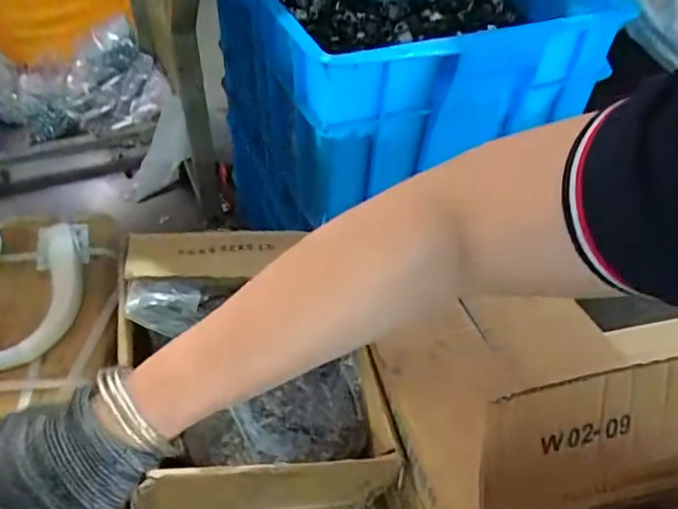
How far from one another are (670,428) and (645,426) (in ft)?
0.080

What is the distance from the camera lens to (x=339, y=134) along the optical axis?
1.899 ft

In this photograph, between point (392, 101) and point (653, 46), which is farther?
point (653, 46)

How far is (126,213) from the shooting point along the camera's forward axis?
1262 millimetres

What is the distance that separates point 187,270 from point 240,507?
8.92 inches

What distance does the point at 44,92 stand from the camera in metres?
1.415

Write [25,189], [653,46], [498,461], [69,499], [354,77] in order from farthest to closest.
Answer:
[25,189]
[653,46]
[354,77]
[498,461]
[69,499]

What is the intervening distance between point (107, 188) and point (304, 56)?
0.937 meters

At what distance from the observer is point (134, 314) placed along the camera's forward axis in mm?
516

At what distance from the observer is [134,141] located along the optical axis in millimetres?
1368

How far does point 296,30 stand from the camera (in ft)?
1.765

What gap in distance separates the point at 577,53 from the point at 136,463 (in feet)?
1.890

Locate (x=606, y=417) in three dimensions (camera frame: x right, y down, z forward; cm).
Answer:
(20.2, 12.3, 43.4)

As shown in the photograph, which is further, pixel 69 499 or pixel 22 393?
pixel 22 393

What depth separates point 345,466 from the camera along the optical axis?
49.1 cm

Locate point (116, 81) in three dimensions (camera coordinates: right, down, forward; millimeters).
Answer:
(-616, -477, 1539)

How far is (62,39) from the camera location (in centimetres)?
149.6

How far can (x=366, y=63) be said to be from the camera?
50.9 centimetres

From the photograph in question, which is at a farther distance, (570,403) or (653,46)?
(653,46)

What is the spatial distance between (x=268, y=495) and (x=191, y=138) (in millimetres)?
785

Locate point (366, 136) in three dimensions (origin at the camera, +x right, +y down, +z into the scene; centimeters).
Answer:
(2.9, -12.2, 58.5)

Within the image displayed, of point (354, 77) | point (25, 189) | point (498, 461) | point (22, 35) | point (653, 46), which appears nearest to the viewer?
point (498, 461)

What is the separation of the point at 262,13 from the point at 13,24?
1.308 metres
